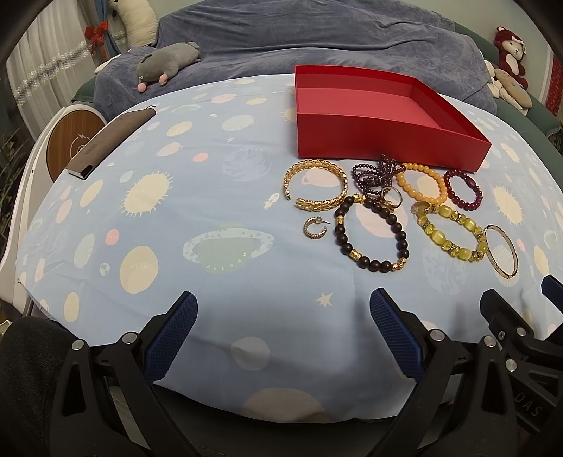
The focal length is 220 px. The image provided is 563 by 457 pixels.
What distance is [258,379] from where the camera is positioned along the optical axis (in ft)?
0.343

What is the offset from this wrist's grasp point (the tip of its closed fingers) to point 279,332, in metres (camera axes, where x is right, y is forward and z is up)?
(-0.001, -0.009, -0.029)

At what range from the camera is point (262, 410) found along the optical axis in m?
0.092

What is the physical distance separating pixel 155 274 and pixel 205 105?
1.056 ft

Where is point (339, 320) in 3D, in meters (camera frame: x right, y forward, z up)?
(0.035, 0.122, -0.057)

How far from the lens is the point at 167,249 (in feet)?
0.536

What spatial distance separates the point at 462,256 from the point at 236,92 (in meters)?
0.435

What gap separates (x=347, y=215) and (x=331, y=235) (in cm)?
2.3

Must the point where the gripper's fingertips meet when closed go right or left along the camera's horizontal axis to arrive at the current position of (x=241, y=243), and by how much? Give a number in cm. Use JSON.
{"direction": "left", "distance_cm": 3.1}

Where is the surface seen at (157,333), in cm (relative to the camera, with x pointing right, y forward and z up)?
(-5.1, 7.0, -4.3)

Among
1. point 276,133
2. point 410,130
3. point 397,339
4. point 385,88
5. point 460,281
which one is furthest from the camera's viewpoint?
point 385,88

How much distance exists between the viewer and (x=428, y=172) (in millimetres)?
193

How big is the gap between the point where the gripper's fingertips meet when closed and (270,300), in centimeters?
1.4

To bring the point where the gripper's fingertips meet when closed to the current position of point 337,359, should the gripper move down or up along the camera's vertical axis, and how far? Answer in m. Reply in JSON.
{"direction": "down", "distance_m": 0.042}

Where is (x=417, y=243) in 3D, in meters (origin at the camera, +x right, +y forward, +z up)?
(0.107, 0.146, -0.011)

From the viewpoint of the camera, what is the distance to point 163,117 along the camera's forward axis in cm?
33.6

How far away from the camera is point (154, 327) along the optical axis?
7.3 centimetres

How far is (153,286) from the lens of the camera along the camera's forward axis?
14.4 centimetres

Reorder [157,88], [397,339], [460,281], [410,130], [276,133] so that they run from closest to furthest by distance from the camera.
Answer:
[397,339]
[460,281]
[410,130]
[276,133]
[157,88]

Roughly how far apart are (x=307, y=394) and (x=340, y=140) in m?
0.202

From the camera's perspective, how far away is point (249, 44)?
2.992 ft

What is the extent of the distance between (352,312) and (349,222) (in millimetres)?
70

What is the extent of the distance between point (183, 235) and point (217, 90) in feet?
1.217

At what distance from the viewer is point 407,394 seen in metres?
0.086

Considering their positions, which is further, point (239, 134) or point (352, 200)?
point (239, 134)

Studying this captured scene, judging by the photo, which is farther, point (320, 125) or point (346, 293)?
point (320, 125)

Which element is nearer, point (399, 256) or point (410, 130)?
point (399, 256)
